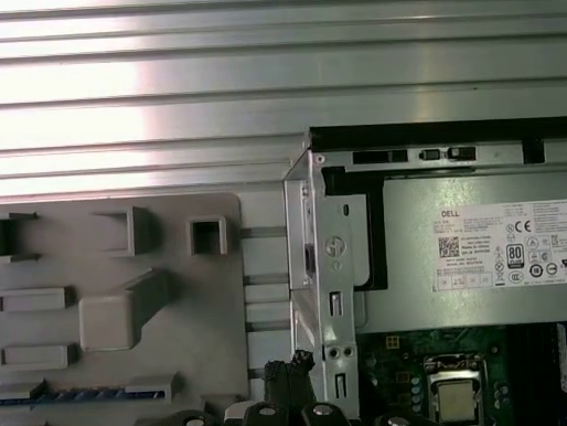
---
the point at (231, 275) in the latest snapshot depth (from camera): 0.37 m
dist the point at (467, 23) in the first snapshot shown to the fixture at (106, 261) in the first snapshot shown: 0.38 m
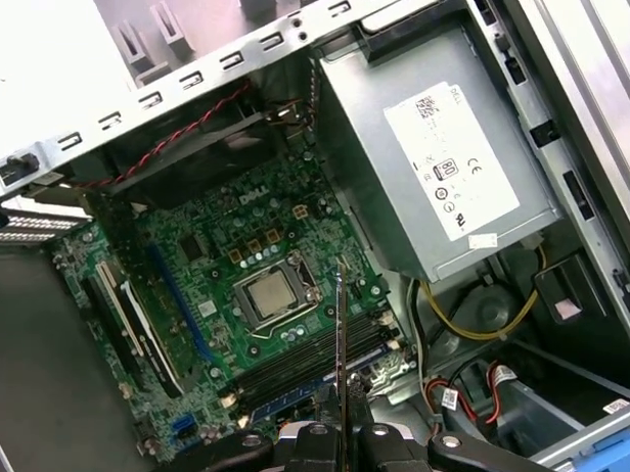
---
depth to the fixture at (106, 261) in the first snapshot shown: 0.36 m
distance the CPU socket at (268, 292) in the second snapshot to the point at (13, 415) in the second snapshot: 0.19 m
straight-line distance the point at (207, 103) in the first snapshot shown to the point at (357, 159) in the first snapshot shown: 0.20 m
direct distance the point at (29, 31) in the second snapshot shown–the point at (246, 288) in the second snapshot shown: 0.31 m
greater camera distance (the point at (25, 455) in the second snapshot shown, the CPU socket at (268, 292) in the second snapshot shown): the CPU socket at (268, 292) in the second snapshot shown
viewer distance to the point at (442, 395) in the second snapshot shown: 0.32 m
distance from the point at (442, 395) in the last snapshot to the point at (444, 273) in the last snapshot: 0.16 m
